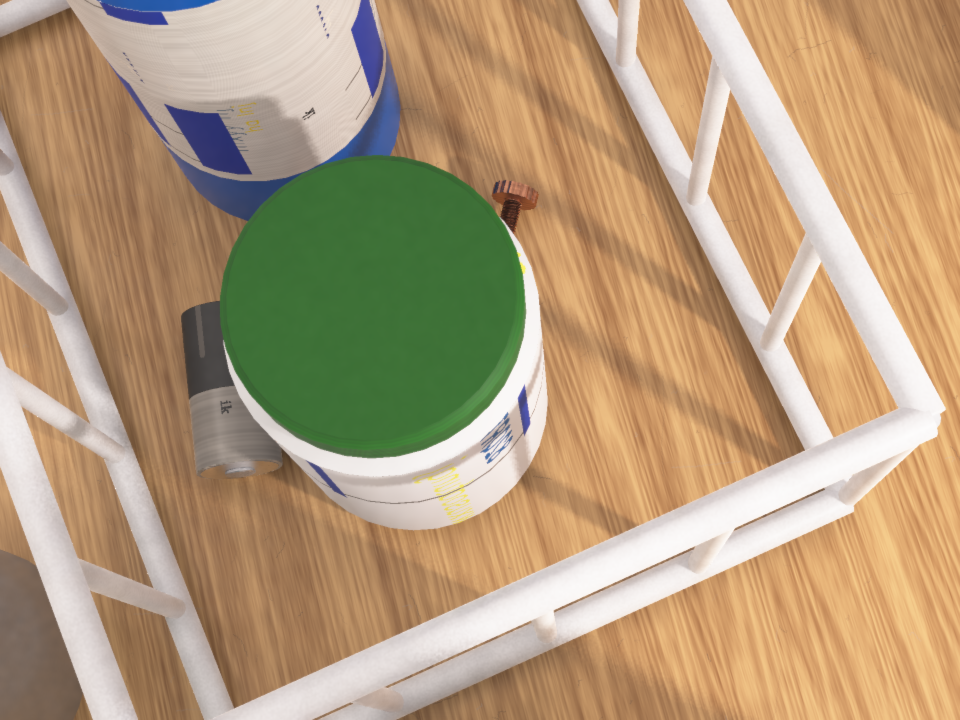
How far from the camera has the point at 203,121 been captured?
427mm

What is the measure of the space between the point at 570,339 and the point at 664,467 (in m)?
0.049

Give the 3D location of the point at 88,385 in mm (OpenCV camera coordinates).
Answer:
(-121, 8, 489)

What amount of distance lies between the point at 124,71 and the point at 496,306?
121 mm

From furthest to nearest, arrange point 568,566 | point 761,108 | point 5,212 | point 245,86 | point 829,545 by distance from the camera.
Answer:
point 5,212
point 829,545
point 245,86
point 761,108
point 568,566

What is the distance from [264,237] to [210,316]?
100 mm

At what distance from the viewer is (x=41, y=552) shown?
14.24 inches

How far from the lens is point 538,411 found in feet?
1.459

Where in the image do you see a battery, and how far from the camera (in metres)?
[220, 405], 0.469 metres

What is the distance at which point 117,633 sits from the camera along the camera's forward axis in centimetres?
48.0

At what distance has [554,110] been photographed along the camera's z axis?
513 mm

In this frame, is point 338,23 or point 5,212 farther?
point 5,212

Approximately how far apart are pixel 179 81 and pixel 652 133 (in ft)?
0.533

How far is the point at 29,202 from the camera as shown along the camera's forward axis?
50.6 cm

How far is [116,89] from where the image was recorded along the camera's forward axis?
0.524 meters

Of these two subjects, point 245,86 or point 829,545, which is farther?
point 829,545

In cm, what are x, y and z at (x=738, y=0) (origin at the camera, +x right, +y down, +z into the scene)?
(8.5, -11.8, 51.8)

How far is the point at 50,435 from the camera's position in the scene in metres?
0.497
